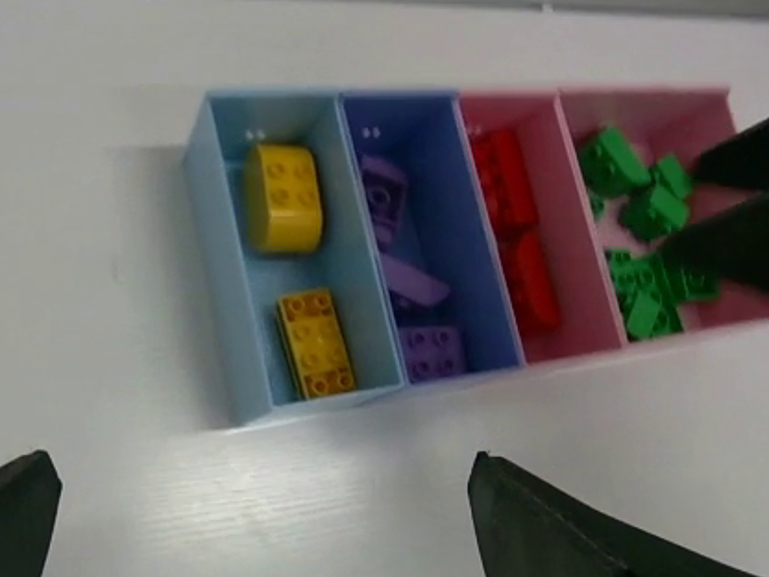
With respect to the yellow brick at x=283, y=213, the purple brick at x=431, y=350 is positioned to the right in the frame.
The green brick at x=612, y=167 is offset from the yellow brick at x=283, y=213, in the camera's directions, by 229 mm to the right, 57 mm up and 103 mm forward.
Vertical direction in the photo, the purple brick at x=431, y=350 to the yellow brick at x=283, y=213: up.
